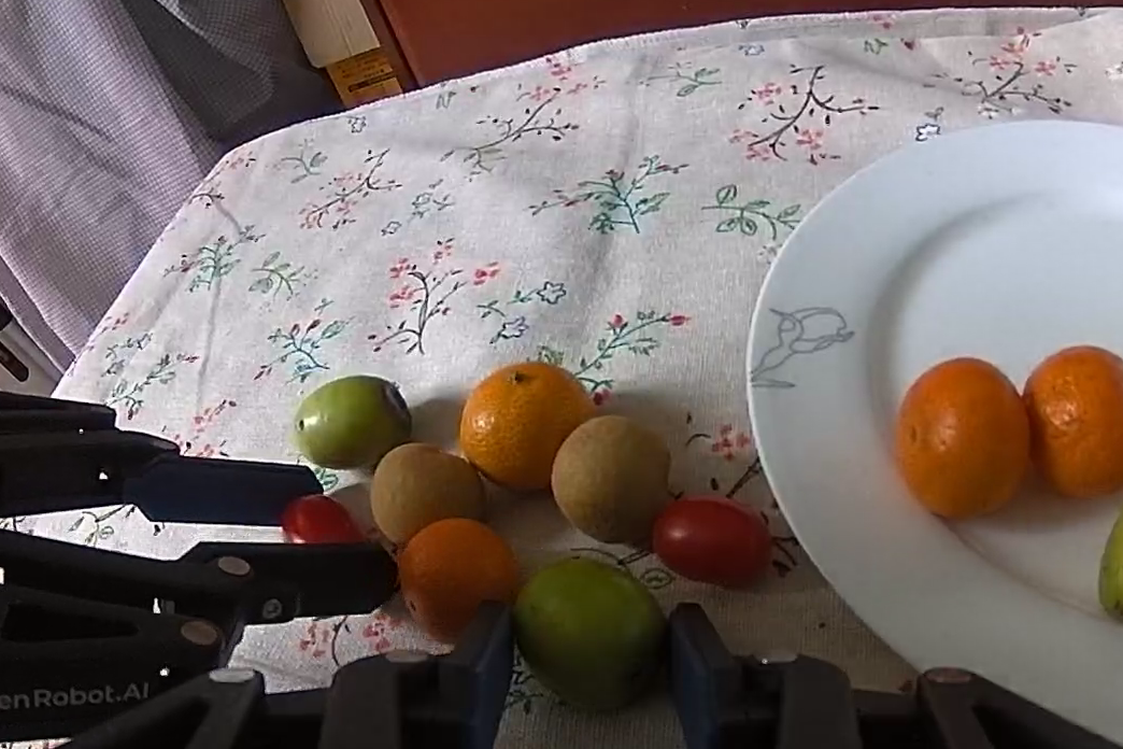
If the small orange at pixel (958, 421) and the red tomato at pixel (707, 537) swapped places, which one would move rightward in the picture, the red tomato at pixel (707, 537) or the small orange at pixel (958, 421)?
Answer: the red tomato
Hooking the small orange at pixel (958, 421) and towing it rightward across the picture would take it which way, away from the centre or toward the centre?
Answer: away from the centre
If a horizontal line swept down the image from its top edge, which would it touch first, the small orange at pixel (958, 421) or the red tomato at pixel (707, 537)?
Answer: the small orange
